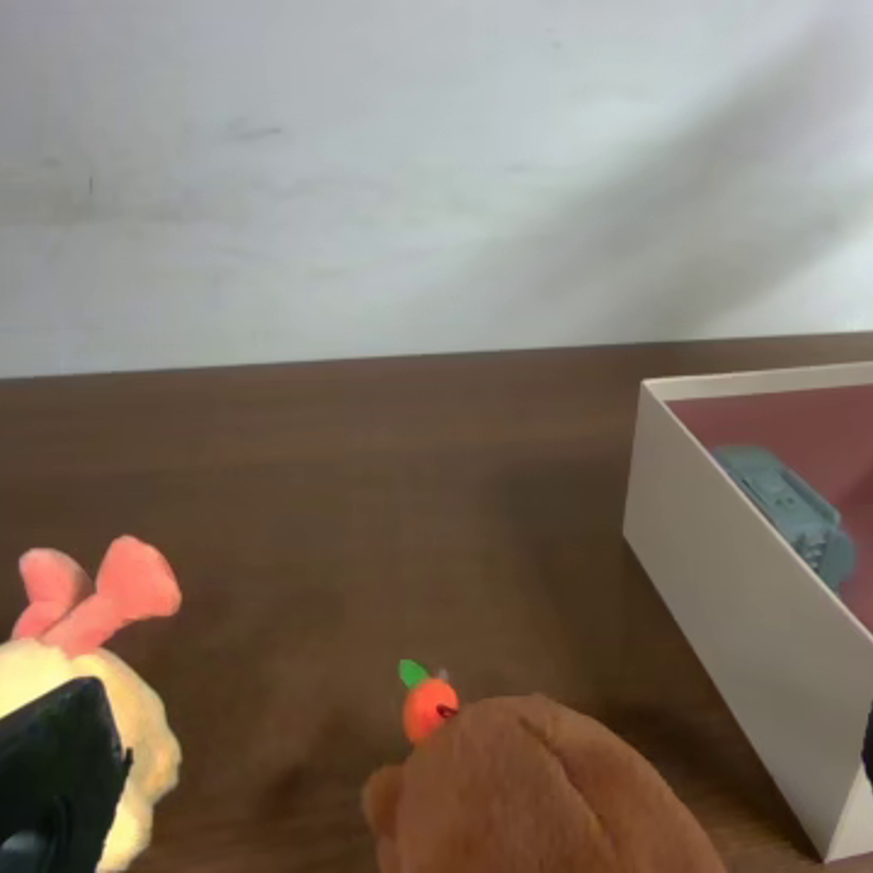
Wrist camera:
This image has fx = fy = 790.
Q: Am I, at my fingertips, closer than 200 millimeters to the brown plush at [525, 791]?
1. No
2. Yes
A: 2
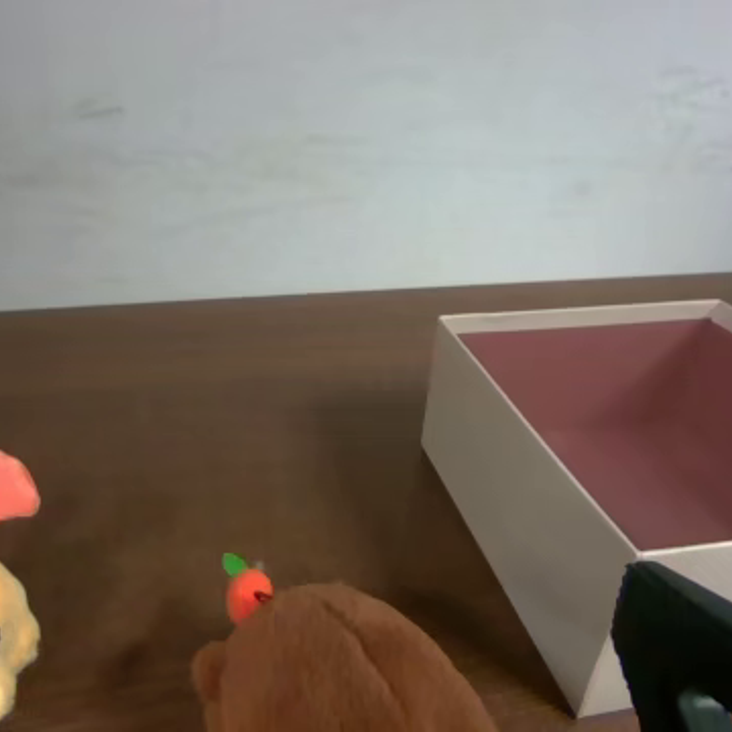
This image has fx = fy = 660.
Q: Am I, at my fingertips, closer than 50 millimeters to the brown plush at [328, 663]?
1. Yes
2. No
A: 2
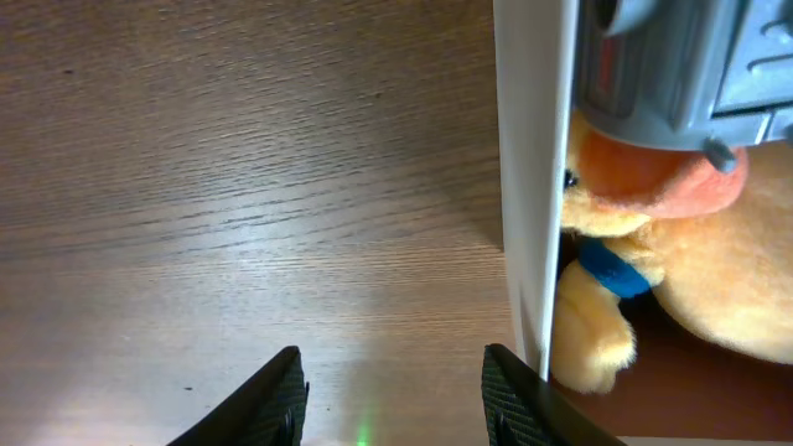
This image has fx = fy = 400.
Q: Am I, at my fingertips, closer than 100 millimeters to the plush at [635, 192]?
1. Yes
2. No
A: 1
